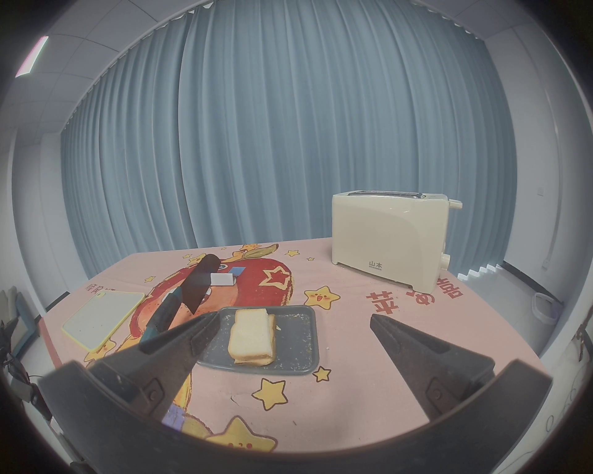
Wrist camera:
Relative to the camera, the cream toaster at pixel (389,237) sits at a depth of 0.249 metres.
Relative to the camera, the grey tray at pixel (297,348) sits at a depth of 0.175 metres.
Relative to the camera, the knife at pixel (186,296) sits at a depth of 0.227 metres.
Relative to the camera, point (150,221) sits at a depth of 1.068 metres.
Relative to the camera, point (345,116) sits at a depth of 0.787 metres.
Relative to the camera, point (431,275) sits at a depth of 0.212 metres.
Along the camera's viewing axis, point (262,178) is 0.944 metres out.
